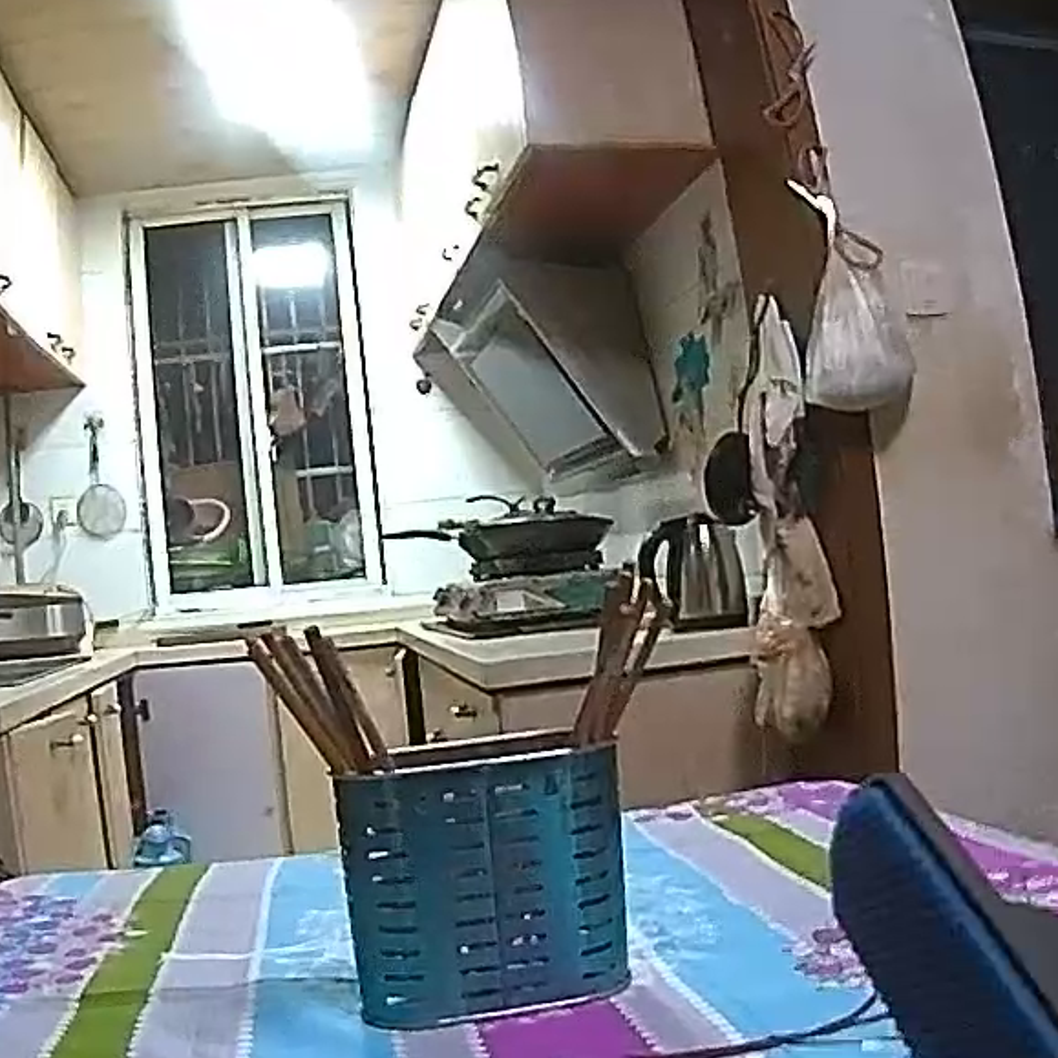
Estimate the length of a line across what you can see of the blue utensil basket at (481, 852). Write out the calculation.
True size ≈ 14.2 cm
Edge pixels: (347, 895), (622, 865)
Size in pixels = √((622 - 347)² + (895 - 865)²) = 277 px
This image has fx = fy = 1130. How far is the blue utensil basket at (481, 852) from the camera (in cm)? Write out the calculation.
Depth = focal length × true size / size in pixels = 1130 × 14.2 / 277 = 57.9 cm
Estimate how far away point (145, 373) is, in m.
3.728
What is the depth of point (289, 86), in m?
3.015
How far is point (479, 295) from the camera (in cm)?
265.8
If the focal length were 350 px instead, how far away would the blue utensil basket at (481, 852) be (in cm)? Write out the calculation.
Depth = focal length × true size / size in pixels = 350 × 14.2 / 277 = 17.9 cm
